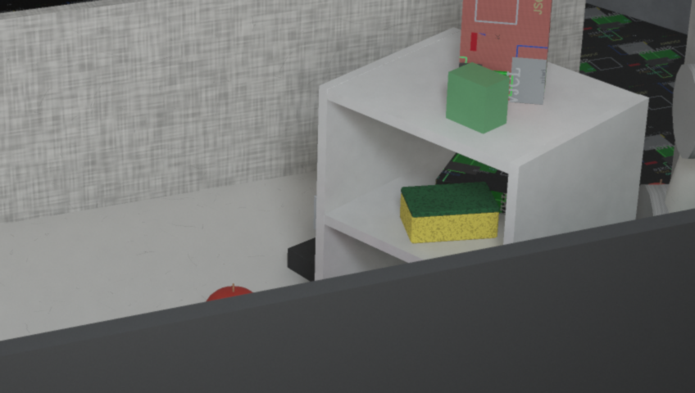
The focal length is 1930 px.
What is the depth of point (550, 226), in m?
2.06
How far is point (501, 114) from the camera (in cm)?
205.2
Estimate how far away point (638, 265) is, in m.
1.56
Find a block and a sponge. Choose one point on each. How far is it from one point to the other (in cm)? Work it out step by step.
Block: at (477, 97), depth ≈ 202.9 cm
Sponge: at (449, 212), depth ≈ 213.6 cm
Offset in the image plane ≈ 12.4 cm
Depth offset = 213.6 − 202.9 = 10.7 cm
Straight-line distance = √(offset in the image plane² + depth offset²) = √(12.4² + 10.7²) = 16.4 cm
